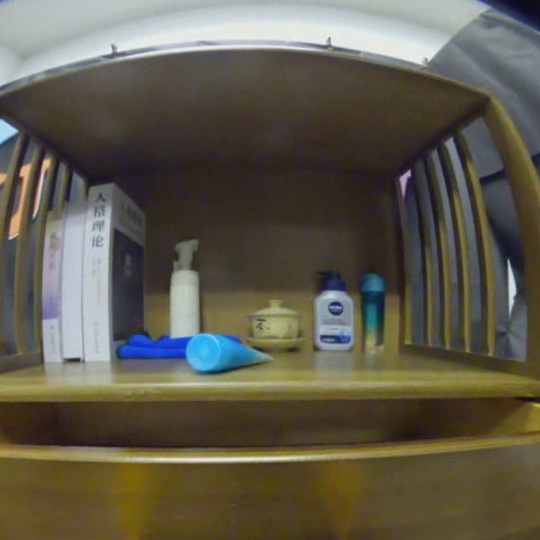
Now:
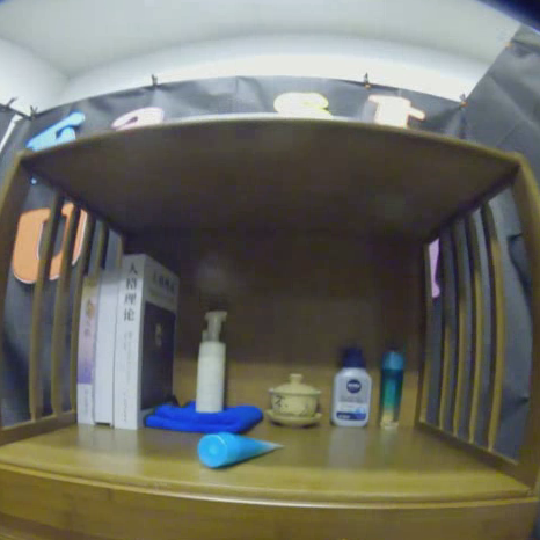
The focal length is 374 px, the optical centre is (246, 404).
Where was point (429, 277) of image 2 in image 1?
[402, 206]
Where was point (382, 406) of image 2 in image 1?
[366, 329]
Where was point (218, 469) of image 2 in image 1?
[210, 374]
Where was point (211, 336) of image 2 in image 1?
[183, 266]
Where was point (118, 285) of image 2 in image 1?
[85, 215]
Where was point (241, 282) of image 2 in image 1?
[210, 218]
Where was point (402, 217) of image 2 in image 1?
[373, 148]
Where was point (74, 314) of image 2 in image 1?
[37, 257]
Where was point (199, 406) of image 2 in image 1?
[175, 335]
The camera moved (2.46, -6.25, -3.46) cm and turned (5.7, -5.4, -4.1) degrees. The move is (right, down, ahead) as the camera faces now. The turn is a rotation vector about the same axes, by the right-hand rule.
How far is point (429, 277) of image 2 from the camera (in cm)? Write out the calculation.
Same point in image 1: (402, 206)
Lens distortion: too large to triangulate
Depth ≈ 52.9 cm
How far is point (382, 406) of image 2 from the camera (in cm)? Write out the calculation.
Same point in image 1: (366, 329)
Lens distortion: too large to triangulate
Depth ≈ 58.7 cm
